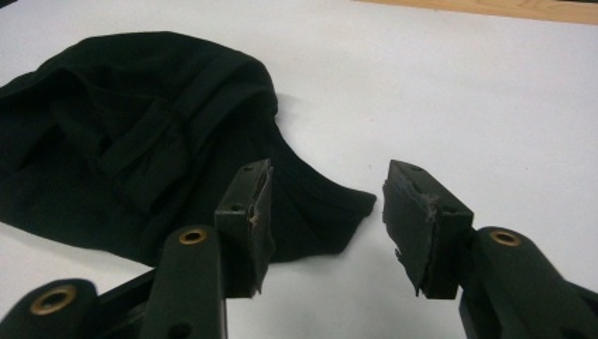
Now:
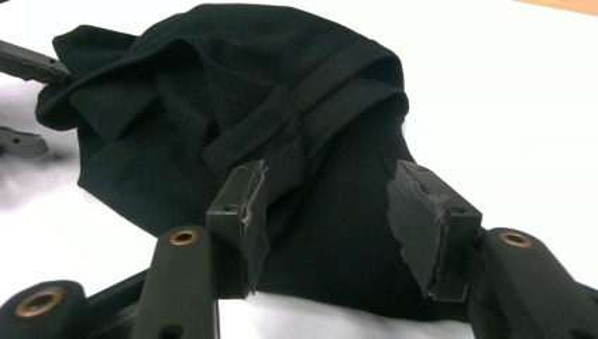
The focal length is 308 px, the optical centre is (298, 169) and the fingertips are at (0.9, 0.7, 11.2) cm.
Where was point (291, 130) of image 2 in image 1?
[173, 133]
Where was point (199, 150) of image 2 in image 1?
[96, 162]
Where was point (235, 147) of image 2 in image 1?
[126, 153]
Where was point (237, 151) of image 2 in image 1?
[128, 157]
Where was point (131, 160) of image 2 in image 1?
[37, 183]
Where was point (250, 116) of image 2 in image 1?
[135, 126]
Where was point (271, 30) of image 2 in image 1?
[149, 53]
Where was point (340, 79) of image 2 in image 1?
[211, 86]
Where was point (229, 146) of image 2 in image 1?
[120, 154]
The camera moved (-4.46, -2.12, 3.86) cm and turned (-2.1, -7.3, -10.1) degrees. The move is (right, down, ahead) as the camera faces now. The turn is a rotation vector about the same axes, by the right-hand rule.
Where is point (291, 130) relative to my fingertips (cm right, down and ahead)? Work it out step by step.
Same point in image 1: (173, 133)
Lens distortion: small
Corrected for the turn = (173, 133) rotated by (2.1, 7.3, 10.1) degrees = (225, 106)
Shift in x = 225 - 291 = -66 px
Pixels from centre = 225 - 298 = -73 px
Depth = (focal length · move right - pixels from centre · move ahead) / shift = (308 · (-4.46) - (-73) · 3.86) / (-66) = (-1373.68 - (-281.78)) / (-66) = -1091.9 / (-66) = 16.5 cm
Right of the camera = (x - centre x) · depth / focal length = (291 - 298) · 16.5 / 308 = -0.4 cm
Down from the camera = (y - centre y) · depth / focal length = (130 - 169) · 16.5 / 308 = -2.1 cm
Offset = (right, down, depth) - fingertips = (-0.4, -2.1, 16.5) - (0.9, 0.7, 11.2) = (-1.3, -2.8, 5.3) cm
Would closing now pinch that exact spot? no
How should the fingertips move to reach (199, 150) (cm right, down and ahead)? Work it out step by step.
Same point in image 1: (96, 162)
Lens distortion: small
Corrected for the turn = (96, 162) rotated by (2.1, 7.3, 10.1) degrees = (152, 122)
Shift in x = 152 - 199 = -47 px
Pixels from centre = 152 - 298 = -146 px
Depth = (focal length · move right - pixels from centre · move ahead) / shift = (308 · (-4.46) - (-146) · 3.86) / (-47) = (-1373.68 - (-563.56)) / (-47) = -810.12 / (-47) = 17.2 cm
Right of the camera = (x - centre x) · depth / focal length = (199 - 298) · 17.2 / 308 = -5.5 cm
Down from the camera = (y - centre y) · depth / focal length = (150 - 169) · 17.2 / 308 = -1.1 cm
Offset = (right, down, depth) - fingertips = (-5.5, -1.1, 17.2) - (0.9, 0.7, 11.2) = (-6.4, -1.8, 6.0) cm
Would closing now pinch that exact spot? no
